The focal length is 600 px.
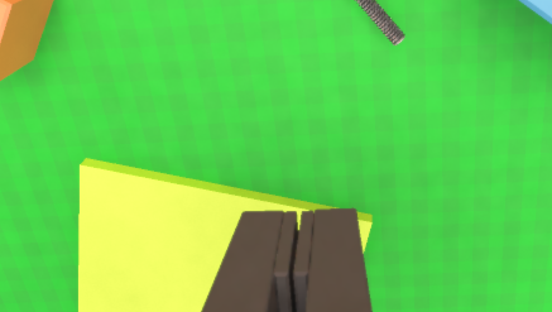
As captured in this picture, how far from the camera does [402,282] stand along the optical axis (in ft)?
0.738

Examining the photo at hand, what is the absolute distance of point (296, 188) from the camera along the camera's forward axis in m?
0.212

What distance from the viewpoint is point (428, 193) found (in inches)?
8.09

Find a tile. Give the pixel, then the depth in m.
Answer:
(163, 257), 0.228 m

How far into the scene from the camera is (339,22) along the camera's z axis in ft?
0.597

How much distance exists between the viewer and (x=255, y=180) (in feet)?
0.698

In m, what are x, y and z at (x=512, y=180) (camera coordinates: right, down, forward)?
(0.082, 0.008, 0.198)

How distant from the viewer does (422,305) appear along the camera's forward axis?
229mm

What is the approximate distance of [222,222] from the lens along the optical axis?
0.713 ft

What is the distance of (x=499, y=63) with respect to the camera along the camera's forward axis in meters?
0.180
